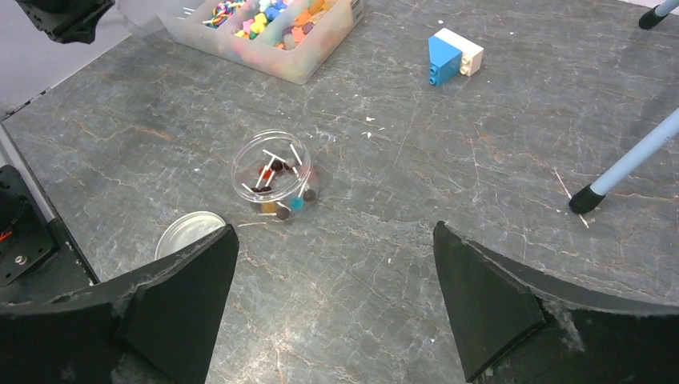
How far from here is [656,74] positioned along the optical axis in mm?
389

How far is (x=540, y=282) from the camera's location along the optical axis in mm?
85

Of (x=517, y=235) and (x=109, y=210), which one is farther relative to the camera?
(x=109, y=210)

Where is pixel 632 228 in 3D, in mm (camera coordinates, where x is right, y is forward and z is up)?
(268, 312, -32)

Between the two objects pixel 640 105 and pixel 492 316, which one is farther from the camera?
pixel 640 105

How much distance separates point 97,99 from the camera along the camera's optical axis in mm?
550

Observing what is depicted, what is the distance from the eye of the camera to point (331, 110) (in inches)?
17.63

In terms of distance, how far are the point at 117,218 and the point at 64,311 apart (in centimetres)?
42.7

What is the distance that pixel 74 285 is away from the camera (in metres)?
0.38

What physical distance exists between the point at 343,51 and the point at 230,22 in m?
0.18

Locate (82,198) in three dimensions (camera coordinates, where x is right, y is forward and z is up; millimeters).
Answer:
(-334, 448, -7)

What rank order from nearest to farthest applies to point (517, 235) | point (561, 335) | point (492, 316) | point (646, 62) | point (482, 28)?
point (561, 335), point (492, 316), point (517, 235), point (646, 62), point (482, 28)

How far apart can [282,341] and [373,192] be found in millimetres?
174

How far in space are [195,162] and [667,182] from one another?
51.1cm

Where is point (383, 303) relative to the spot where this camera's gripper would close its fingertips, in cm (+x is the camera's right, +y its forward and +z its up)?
(4.4, 16.7, -8.4)

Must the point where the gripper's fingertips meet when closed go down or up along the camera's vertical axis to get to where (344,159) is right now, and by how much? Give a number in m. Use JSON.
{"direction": "up", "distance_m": 0.056}

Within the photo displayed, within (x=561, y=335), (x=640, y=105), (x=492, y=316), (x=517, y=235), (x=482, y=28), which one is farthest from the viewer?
(x=482, y=28)

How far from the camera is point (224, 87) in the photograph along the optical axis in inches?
20.01

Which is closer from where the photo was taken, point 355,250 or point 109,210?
point 355,250

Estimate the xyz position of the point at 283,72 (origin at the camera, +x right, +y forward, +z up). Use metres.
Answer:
(-0.075, 0.479, 0.168)

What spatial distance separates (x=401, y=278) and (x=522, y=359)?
0.25m

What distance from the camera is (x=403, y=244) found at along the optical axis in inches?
13.47

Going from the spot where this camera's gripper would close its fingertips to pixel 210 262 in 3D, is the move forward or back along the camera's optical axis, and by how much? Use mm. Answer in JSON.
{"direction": "back", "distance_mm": 31}

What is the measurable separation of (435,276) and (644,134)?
26.7cm

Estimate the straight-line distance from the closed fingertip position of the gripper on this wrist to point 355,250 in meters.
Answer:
0.20

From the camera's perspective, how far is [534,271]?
0.09 metres

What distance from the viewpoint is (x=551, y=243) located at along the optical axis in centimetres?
31.7
